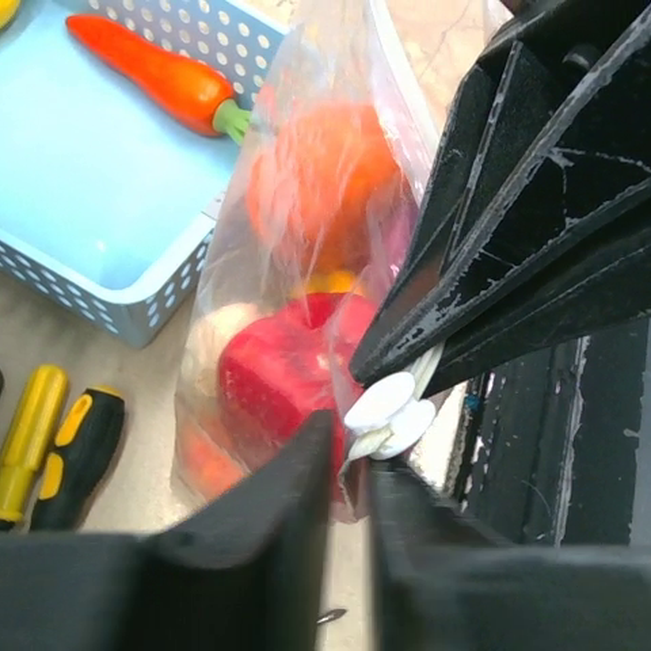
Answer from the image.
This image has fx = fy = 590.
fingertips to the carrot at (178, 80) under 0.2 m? No.
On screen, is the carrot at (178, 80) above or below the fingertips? Above.
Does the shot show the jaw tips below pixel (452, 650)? No.
